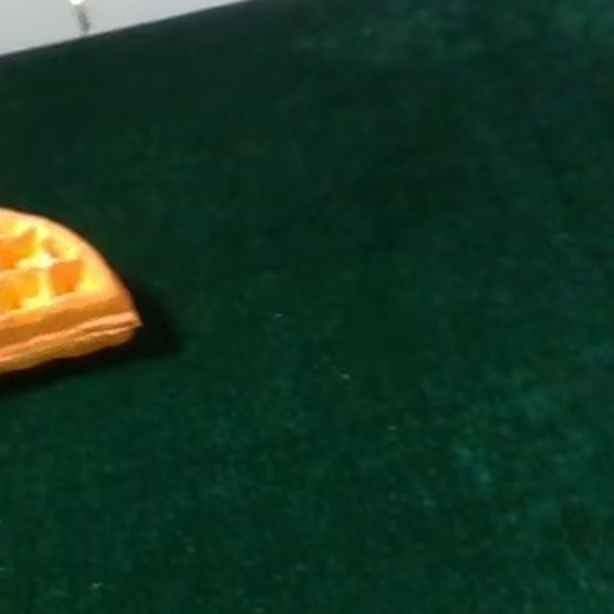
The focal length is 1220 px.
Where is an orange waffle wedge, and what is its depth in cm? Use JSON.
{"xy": [21, 293], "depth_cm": 50.0}
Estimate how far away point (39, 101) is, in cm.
62.2
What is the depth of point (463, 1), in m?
0.627
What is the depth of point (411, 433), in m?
0.467
